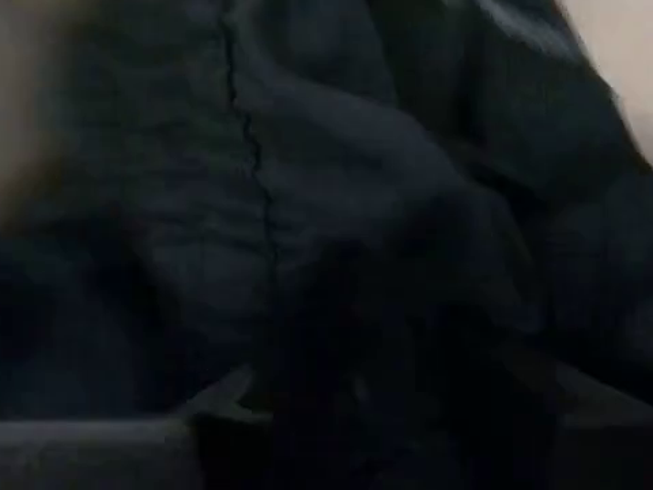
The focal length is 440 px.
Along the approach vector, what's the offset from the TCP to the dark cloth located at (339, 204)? 1.4 inches
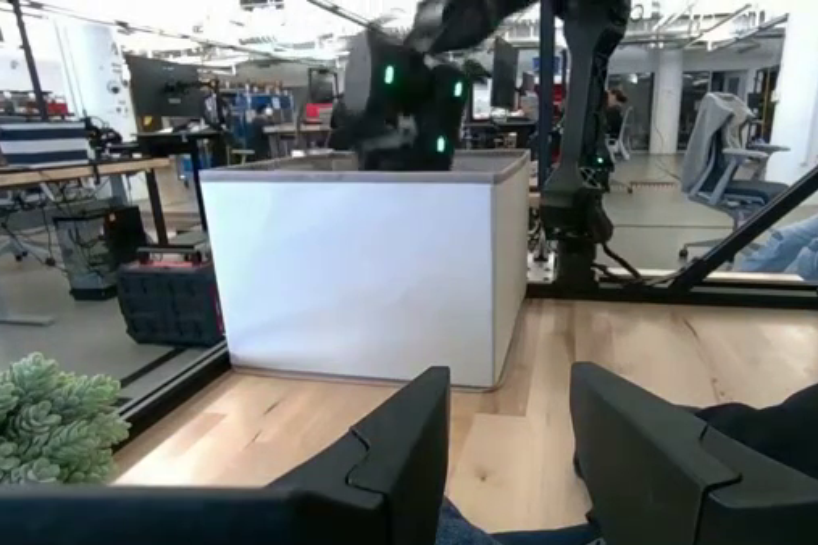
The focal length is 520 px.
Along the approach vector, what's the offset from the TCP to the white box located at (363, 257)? 14.6 inches
